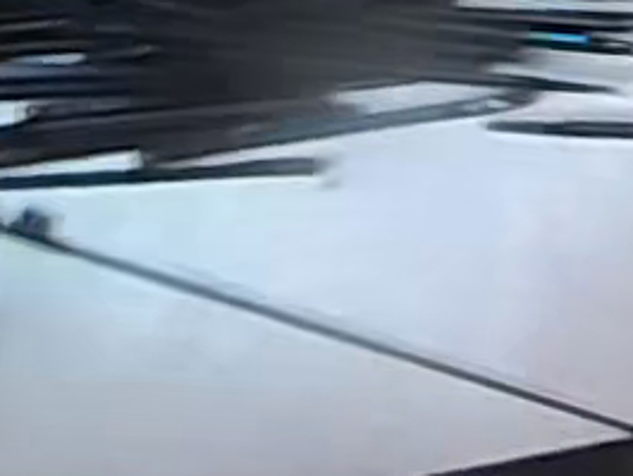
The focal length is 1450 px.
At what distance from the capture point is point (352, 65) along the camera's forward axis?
0.362 metres

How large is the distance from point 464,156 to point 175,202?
7.3 centimetres

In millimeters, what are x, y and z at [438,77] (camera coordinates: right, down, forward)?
(31, -40, 365)

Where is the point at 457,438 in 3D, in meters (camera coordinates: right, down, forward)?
(0.035, 0.049, 0.363)

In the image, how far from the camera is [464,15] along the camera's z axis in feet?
1.190

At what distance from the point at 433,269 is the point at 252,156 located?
2.08 inches

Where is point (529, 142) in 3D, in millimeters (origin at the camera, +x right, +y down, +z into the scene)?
(53, -24, 364)

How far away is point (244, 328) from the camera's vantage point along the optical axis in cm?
36.0

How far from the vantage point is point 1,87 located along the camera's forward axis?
35.0 centimetres

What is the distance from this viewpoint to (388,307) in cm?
36.1

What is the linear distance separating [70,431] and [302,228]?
2.97 inches

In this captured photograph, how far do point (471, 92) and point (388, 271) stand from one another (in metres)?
0.050

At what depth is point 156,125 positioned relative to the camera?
1.170 feet

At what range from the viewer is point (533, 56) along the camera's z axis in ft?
1.195

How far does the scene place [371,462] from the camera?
1.192ft

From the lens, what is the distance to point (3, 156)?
351 mm

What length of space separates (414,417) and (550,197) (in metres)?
0.064

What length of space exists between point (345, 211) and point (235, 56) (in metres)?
0.047
